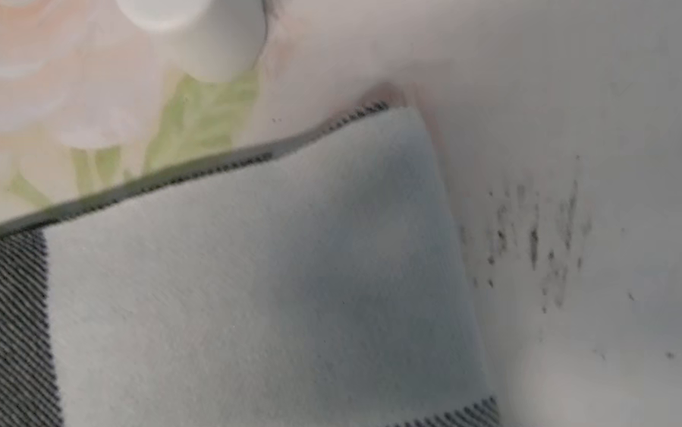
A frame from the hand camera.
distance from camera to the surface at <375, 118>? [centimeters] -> 14.7
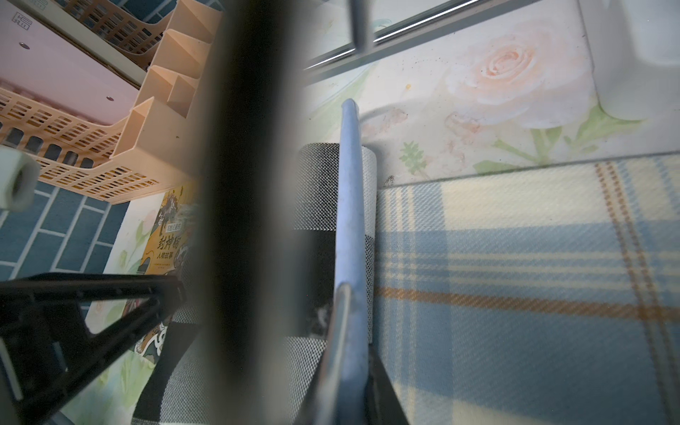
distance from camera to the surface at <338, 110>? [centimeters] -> 30.2
